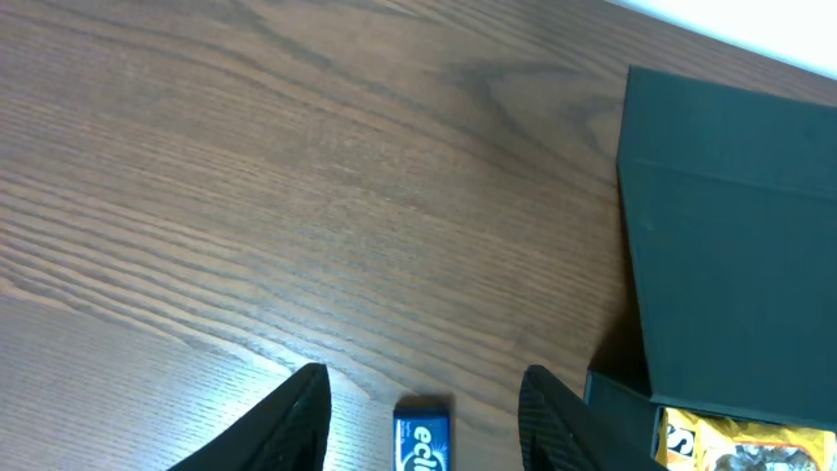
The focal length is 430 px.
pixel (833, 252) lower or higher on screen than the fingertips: higher
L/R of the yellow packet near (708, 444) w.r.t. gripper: right
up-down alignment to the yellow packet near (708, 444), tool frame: 161 millimeters down
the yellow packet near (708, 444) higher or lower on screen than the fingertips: lower
